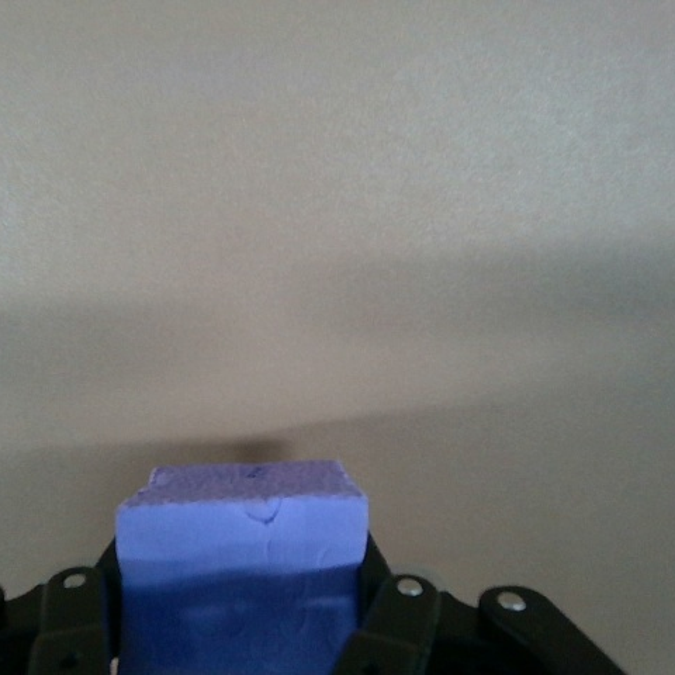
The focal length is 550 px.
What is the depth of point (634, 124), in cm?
19.7
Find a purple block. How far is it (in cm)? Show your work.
Location: (239, 554)
Edge pixels: (121, 568), (357, 568)
Apparent span = 357 − 121 = 236 px
Actual span ≈ 5.5 cm
Distance from the camera = focal length × actual span / apparent span = 550 × 5.5 / 236 = 12.8 cm
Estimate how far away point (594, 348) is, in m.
0.21
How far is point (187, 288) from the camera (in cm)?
19.8
